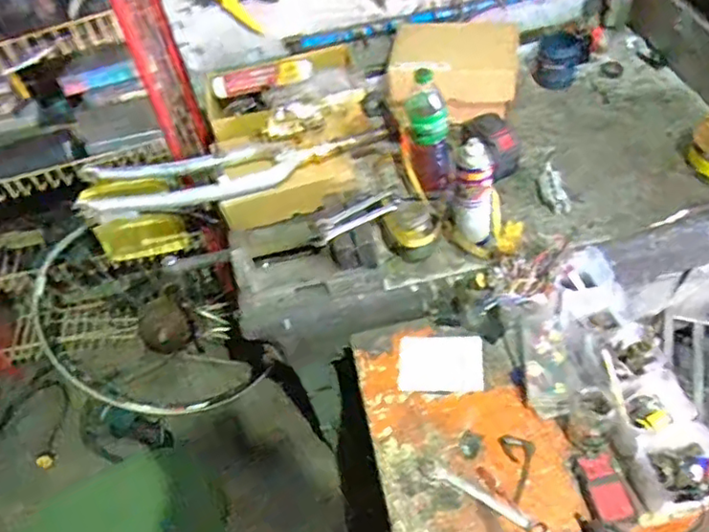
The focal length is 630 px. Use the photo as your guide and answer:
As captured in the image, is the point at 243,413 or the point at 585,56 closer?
the point at 585,56

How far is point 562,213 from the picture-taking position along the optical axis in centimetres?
110.6

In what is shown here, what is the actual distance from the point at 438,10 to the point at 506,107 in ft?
0.83

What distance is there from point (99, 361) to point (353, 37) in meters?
0.91

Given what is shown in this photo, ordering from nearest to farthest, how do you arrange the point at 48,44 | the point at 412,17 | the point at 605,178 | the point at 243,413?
the point at 48,44 < the point at 605,178 < the point at 412,17 < the point at 243,413

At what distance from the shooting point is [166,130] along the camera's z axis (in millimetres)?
1147

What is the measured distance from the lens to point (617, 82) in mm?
1224

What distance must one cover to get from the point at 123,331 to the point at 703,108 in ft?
4.33

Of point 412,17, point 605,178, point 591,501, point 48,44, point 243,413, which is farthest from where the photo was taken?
point 243,413

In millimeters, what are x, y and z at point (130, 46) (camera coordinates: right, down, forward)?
(-358, -352, 1031)

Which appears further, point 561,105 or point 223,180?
point 561,105

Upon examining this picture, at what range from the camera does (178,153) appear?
3.833ft

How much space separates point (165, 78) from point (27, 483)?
0.92 m

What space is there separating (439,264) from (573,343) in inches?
9.96

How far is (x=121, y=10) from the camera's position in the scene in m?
0.99

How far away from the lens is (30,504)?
1381 mm

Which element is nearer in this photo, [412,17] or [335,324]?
[335,324]

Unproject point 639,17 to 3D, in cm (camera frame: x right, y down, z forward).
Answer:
(56.7, -49.4, 121.7)

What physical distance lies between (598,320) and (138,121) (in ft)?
2.95

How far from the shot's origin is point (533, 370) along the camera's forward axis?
0.96 metres

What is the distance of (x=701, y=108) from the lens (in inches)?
45.53

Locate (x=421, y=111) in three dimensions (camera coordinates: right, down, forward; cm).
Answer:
(11.0, -25.3, 102.3)

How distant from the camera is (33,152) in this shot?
125.4 centimetres
